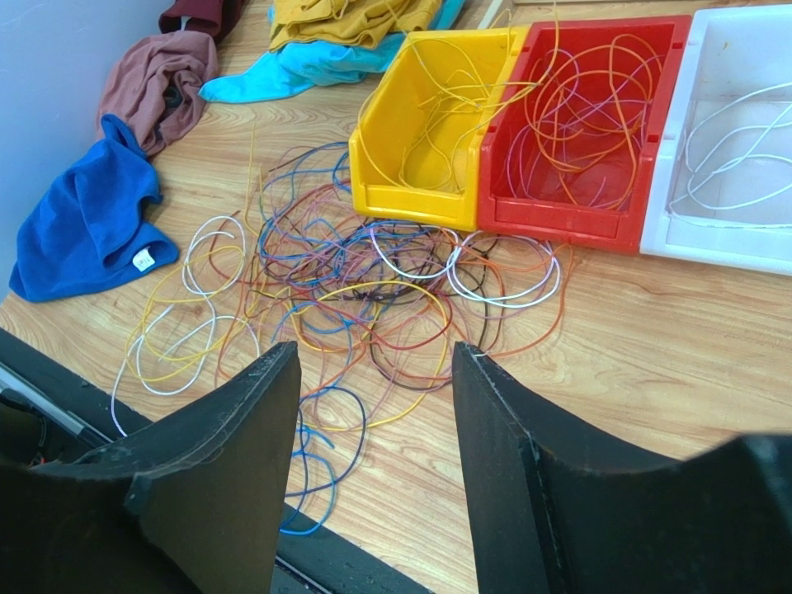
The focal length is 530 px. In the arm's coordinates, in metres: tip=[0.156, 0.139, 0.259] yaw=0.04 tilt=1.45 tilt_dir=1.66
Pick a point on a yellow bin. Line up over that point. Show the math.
Yellow bin: pixel (420, 130)
Going straight down, the gripper lands at: (519, 508)
Offset right in the picture ≈ -0.043 m
Offset up in the picture ≈ 0.354 m
Picture right, in the arm's axes = (cos(yaw), sin(yaw)) = (cos(0.04), sin(0.04)) = (0.999, 0.040)
Picture up, in the arm's axes = (-sin(yaw), cos(yaw)) = (-0.040, 0.999)
Move = offset right · picture right + offset up · picture up = -0.043 · (0.999, 0.040) + 0.354 · (-0.040, 0.999) = (-0.057, 0.352) m
Target = tip + move = (0.156, 0.139) + (-0.057, 0.352) = (0.099, 0.491) m
Length of the move = √((-0.057)² + 0.352²) = 0.357 m
Lined up before moving (within 0.02 m)? 0.357 ≥ 0.02, so no
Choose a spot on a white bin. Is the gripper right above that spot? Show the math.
White bin: pixel (761, 48)
Going straight down, the gripper lands at: (519, 508)
Offset right in the picture ≈ 0.225 m
Offset up in the picture ≈ 0.289 m
Picture right, in the arm's axes = (cos(yaw), sin(yaw)) = (cos(0.04), sin(0.04)) = (0.999, 0.040)
Picture up, in the arm's axes = (-sin(yaw), cos(yaw)) = (-0.040, 0.999)
Move = offset right · picture right + offset up · picture up = 0.225 · (0.999, 0.040) + 0.289 · (-0.040, 0.999) = (0.213, 0.298) m
Target = tip + move = (0.156, 0.139) + (0.213, 0.298) = (0.369, 0.437) m
Length of the move = √(0.213² + 0.298²) = 0.366 m
Lined up (within 0.02 m)? 0.366 ≥ 0.02, so no
